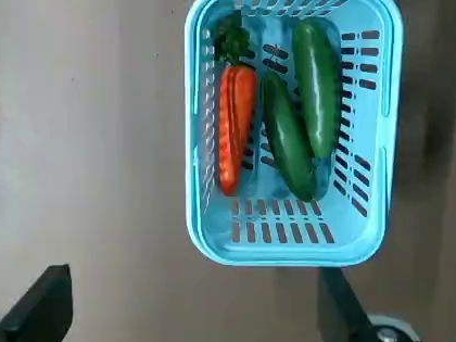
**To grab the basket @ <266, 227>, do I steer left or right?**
Right.

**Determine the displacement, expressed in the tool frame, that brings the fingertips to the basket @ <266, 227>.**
Right 5.9 cm, down 10.0 cm and forward 31.2 cm.

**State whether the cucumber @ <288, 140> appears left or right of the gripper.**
Right.

